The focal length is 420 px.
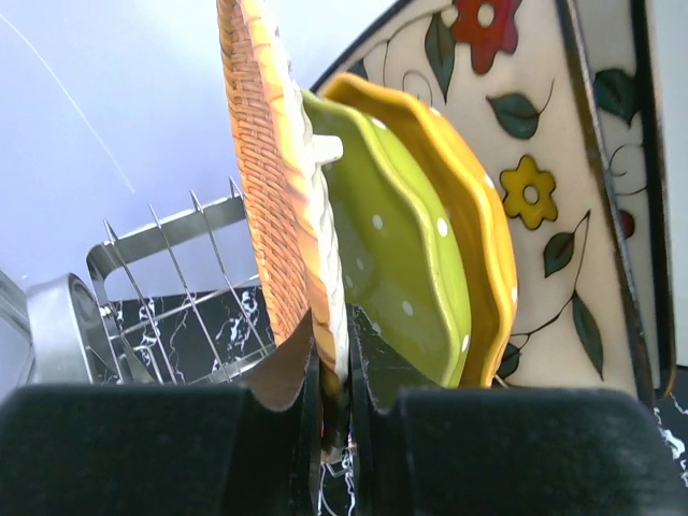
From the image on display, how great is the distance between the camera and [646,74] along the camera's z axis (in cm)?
16.7

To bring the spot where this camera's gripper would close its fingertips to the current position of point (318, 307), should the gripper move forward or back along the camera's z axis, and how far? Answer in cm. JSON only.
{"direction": "back", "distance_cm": 6.1}

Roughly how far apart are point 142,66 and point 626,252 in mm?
439

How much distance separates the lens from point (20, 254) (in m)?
0.574

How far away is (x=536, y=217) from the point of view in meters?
0.193

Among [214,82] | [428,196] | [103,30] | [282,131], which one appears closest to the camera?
[282,131]

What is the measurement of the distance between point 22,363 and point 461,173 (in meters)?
0.741

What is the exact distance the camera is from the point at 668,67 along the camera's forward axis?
180 mm

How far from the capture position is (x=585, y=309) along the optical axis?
0.182 m

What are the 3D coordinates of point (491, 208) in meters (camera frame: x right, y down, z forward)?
(0.057, -0.021, 0.162)

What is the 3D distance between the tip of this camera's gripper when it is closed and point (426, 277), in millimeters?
35

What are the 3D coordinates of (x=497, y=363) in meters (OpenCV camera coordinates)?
(0.068, 0.046, 0.187)

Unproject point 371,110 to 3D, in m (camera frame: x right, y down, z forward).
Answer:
(0.012, -0.069, 0.191)

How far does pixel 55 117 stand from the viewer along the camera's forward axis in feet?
1.417

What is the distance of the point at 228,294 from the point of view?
2.320 ft

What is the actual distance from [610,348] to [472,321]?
5.9cm

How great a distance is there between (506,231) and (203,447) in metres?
0.161

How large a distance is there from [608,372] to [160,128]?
47.0cm

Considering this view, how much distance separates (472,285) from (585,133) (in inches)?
2.79

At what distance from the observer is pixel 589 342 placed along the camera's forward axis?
185 mm

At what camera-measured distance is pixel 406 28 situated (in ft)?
0.707

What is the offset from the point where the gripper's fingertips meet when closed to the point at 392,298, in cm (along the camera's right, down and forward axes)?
(2.1, -0.4, 2.3)

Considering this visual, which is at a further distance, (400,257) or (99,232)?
(99,232)

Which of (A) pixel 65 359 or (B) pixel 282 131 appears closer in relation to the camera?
(B) pixel 282 131

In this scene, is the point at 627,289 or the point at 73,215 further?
the point at 73,215

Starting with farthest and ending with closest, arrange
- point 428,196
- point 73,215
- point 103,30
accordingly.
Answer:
1. point 73,215
2. point 103,30
3. point 428,196

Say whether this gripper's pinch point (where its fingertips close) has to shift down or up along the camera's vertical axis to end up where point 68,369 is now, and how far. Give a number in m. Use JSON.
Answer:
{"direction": "down", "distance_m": 0.028}
